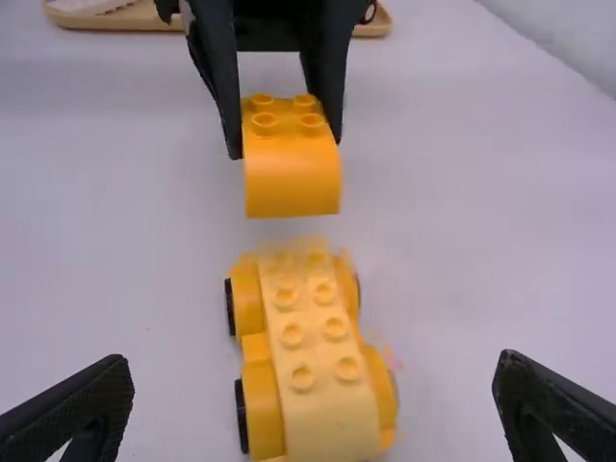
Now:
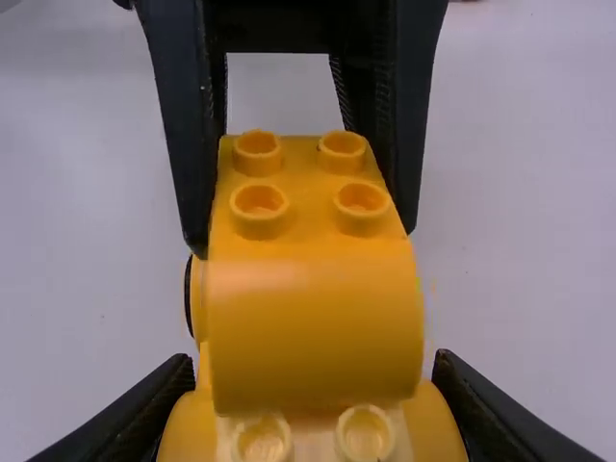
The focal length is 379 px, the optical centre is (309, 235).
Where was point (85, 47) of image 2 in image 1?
[45, 85]
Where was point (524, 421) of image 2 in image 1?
on the gripper
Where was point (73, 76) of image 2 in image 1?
[45, 119]
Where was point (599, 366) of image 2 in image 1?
[460, 332]
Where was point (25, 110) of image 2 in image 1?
[11, 157]
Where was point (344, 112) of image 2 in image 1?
moved
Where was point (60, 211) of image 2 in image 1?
[81, 254]
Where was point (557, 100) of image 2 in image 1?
[445, 140]
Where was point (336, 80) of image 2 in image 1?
moved
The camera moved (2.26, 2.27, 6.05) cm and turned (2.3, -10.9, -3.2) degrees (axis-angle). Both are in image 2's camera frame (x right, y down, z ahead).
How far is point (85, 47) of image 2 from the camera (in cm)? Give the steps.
Match in image 1: (45, 85)
Lens distortion: small
With the camera's turn undone = (45, 85) rotated by (-2.3, 10.9, 3.2) degrees = (150, 105)
Disparity in x = 150 - 85 = 65 px
Pixels from centre = 150 - 309 = -159 px
Depth = (focal length * move right - pixels from centre * move ahead) / disparity = (379 * 2.26 - (-159) * 6.05) / 65 = (856.54 - (-961.95)) / 65 = 1818.49 / 65 = 28.0 cm
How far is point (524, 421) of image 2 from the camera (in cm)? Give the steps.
Match in image 1: it moves with the camera, so can't triangulate
Estimated depth ≈ 6.0 cm
